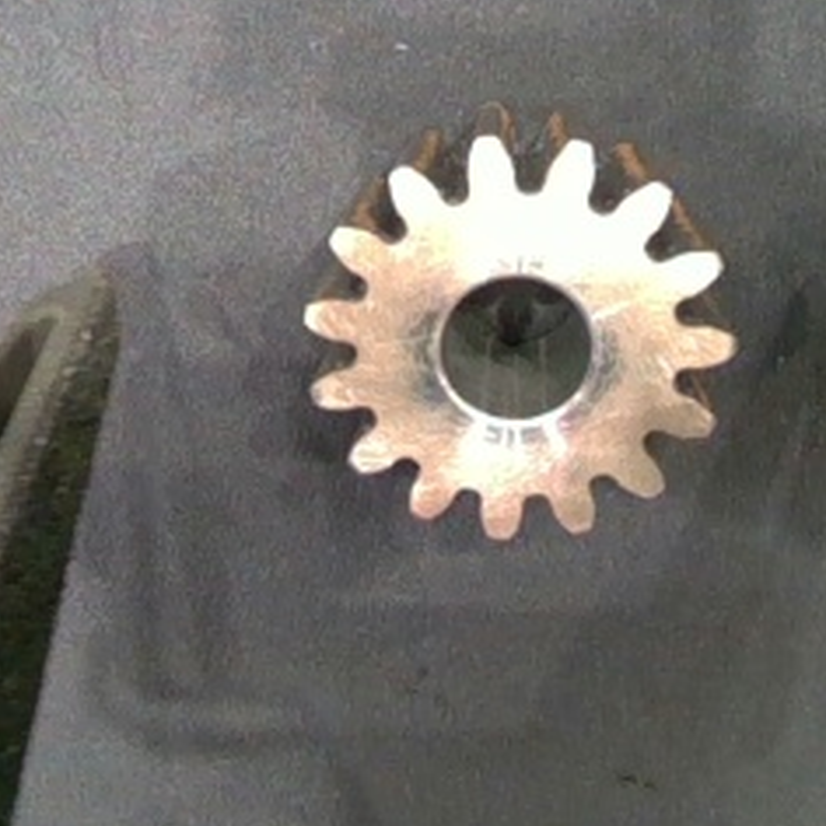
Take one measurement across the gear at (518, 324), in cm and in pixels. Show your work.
Physical span ≈ 3.7 cm
Endpoints: (502, 140), (534, 495)
Span in pixels = √((534 - 502)² + (495 - 140)²) = 356 px
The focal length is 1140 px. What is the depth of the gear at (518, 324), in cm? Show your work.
Distance from the camera = focal length × physical span / span in pixels = 1140 × 3.7 / 356 = 11.8 cm
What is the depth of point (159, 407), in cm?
14.5
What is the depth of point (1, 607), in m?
0.084
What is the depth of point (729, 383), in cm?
13.5
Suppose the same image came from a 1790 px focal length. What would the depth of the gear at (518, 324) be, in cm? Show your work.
Distance from the camera = focal length × physical span / span in pixels = 1790 × 3.7 / 356 = 18.6 cm
